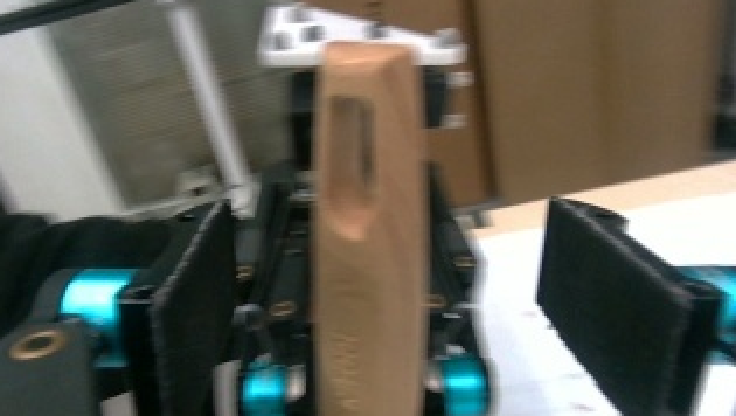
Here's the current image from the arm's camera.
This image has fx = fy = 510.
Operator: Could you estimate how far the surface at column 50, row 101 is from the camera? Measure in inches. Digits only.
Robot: 97.0
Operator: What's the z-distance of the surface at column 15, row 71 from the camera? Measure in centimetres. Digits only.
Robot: 239.3
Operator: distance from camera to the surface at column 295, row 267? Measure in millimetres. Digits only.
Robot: 165
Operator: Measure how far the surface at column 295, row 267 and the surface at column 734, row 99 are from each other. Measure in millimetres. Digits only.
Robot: 2173
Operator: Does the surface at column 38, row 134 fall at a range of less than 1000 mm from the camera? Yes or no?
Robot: no
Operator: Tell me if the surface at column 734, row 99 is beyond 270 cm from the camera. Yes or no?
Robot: no
